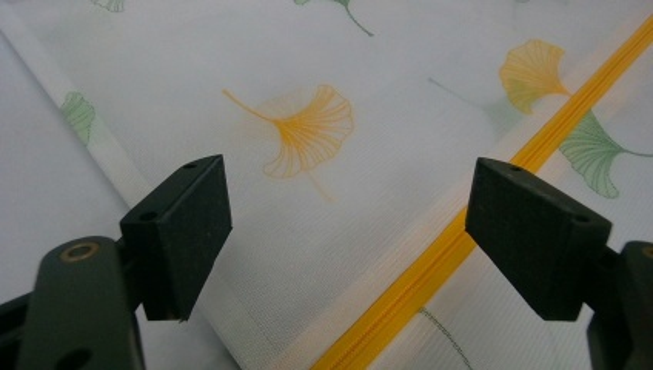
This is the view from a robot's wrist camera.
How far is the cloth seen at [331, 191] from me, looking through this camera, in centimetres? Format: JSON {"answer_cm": 13.4}
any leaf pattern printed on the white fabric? Yes, there is.
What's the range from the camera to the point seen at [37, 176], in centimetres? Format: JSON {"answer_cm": 12.9}
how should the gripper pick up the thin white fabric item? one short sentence Pinch a fold of the fabric gently and lift slowly so it doesn't snag or tear.
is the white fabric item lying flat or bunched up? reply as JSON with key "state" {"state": "flat"}
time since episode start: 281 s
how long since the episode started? 281 s
